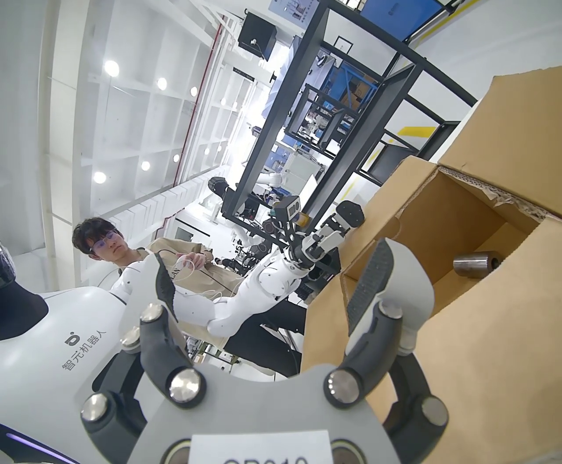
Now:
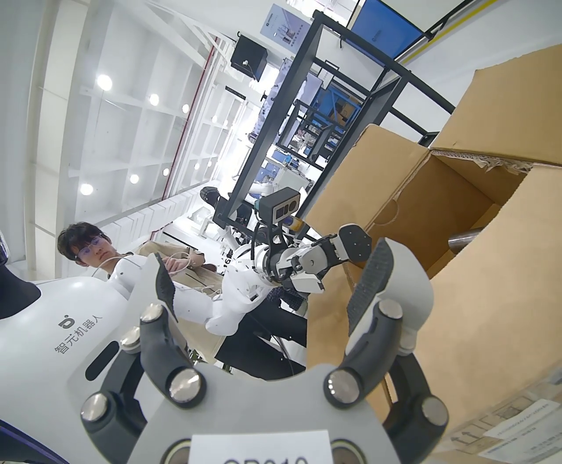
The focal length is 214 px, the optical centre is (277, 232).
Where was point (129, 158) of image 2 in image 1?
[139, 145]
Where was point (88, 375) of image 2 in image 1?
[94, 386]
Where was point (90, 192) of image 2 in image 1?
[103, 180]
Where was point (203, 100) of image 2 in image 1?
[211, 82]
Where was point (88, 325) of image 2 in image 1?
[92, 341]
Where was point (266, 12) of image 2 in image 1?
out of view
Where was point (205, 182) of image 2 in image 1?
[216, 167]
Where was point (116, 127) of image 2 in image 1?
[125, 114]
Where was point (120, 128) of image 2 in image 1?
[130, 115]
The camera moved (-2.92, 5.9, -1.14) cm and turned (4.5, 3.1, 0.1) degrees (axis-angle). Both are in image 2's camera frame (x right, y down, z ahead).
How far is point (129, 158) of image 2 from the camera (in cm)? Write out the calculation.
Same point in image 1: (139, 145)
Lens distortion: small
With the camera's turn undone = (139, 145) rotated by (-4.5, -3.1, -0.1) degrees = (126, 161)
Disparity in x = 126 - 129 = -3 px, too small to triangulate
Estimated depth ≈ 407.5 cm
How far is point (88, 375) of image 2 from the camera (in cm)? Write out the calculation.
Same point in image 1: (94, 386)
Lens distortion: too large to triangulate
Estimated depth ≈ 29.7 cm
